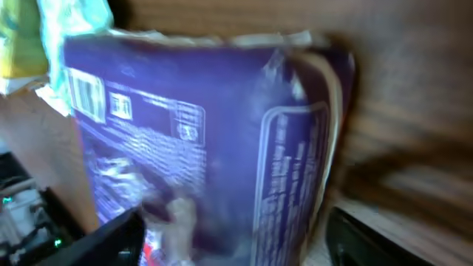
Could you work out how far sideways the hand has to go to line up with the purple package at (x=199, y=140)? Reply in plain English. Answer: 10 mm to the left.
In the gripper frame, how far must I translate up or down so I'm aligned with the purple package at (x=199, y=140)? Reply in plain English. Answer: You need 38 mm up.
